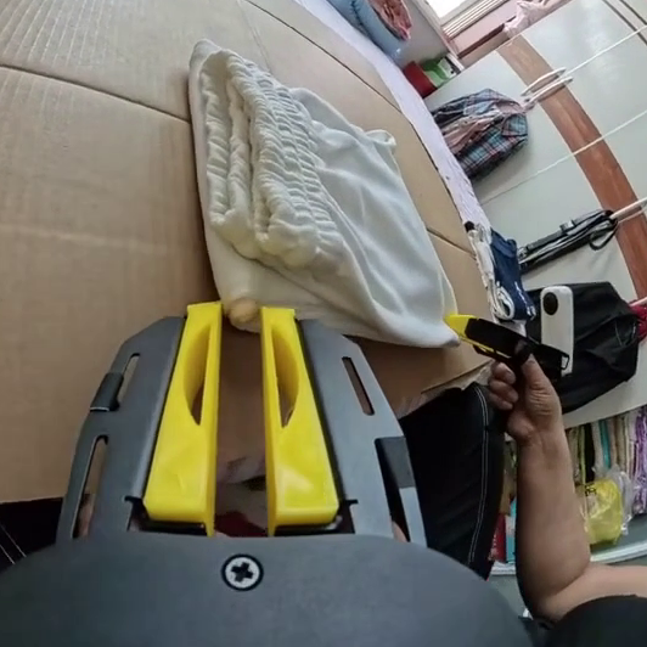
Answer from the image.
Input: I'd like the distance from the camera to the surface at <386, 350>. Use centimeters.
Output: approximately 44.4 cm
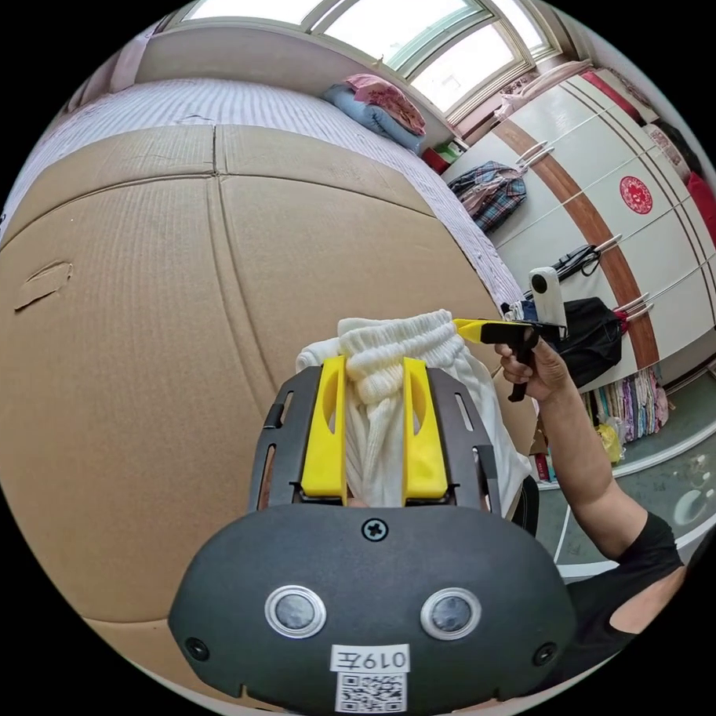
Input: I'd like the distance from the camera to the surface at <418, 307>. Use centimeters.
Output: approximately 44.1 cm
